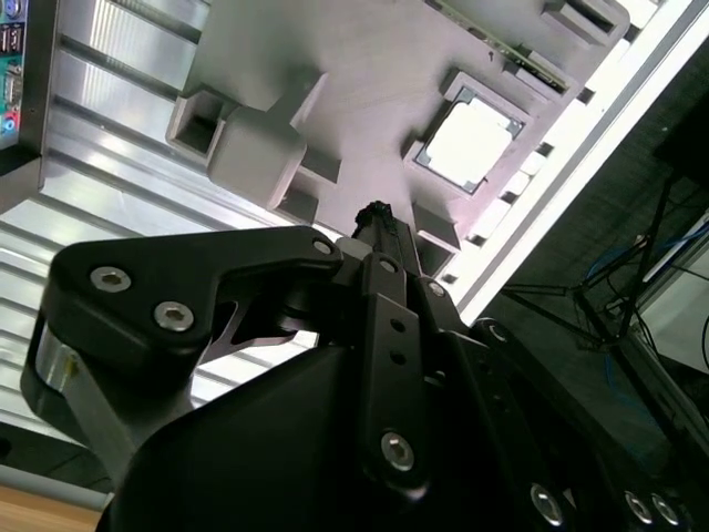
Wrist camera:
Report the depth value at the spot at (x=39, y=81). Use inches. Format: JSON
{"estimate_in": 10.5}

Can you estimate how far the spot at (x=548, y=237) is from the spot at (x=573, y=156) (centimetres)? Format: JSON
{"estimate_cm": 105.8}

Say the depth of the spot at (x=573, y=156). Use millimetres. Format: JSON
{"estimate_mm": 300}

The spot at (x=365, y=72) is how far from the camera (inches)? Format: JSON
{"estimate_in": 10.6}

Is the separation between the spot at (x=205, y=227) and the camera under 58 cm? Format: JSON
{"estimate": true}

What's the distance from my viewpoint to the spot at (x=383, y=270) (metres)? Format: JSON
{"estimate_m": 0.122}

